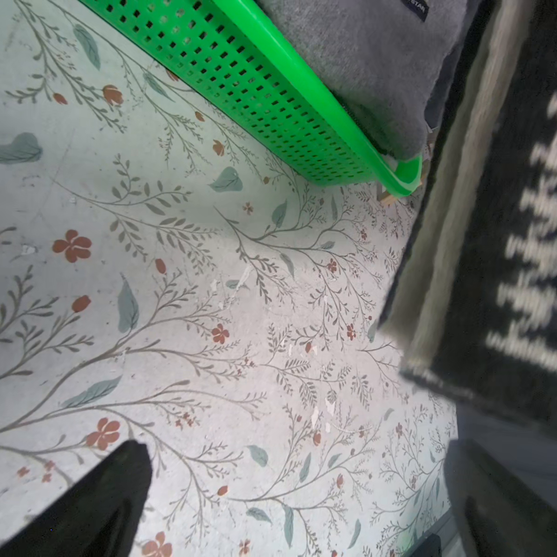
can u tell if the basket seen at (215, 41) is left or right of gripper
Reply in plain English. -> Should be left.
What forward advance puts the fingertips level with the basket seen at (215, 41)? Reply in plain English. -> The basket seen at (215, 41) is 16 centimeters ahead.
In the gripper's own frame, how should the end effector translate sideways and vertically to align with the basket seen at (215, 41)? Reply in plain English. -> The gripper should go 5 centimeters to the left and 12 centimeters up.
